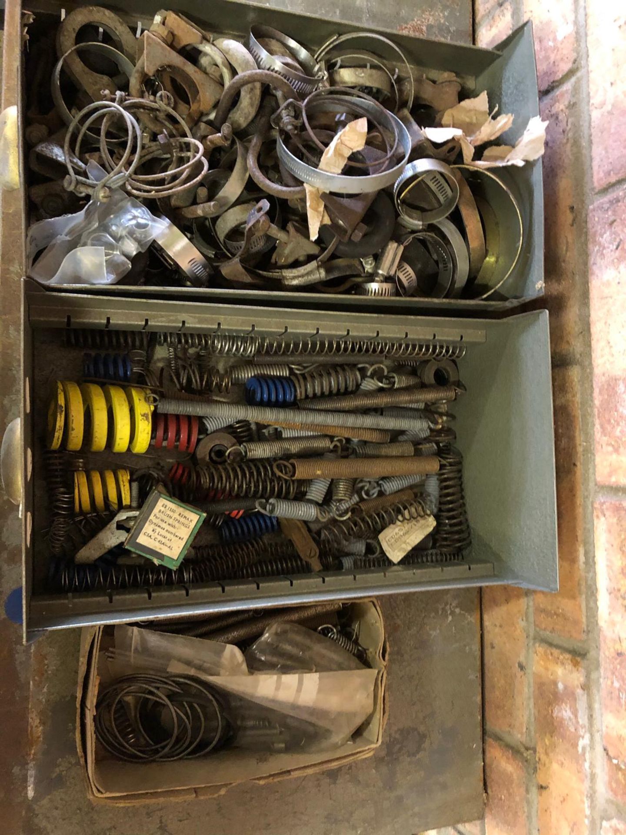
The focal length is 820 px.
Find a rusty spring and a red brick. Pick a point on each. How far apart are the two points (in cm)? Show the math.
Rusty spring: pixel (311, 345), depth ≈ 65.8 cm
Red brick: pixel (563, 221), depth ≈ 66.7 cm
Difference in the image plane ≈ 23.0 cm
Depth difference = 66.7 − 65.8 = 0.9 cm
Total distance = √(difference in the image plane² + depth difference²) = √(23.0² + 0.9²) = 23.0 cm
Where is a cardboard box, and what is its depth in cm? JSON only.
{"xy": [226, 761], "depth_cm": 63.6}
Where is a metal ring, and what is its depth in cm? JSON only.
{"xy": [346, 179], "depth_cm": 58.2}
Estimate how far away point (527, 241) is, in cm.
64.2
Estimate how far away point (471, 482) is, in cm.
73.0
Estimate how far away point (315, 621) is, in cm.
69.2
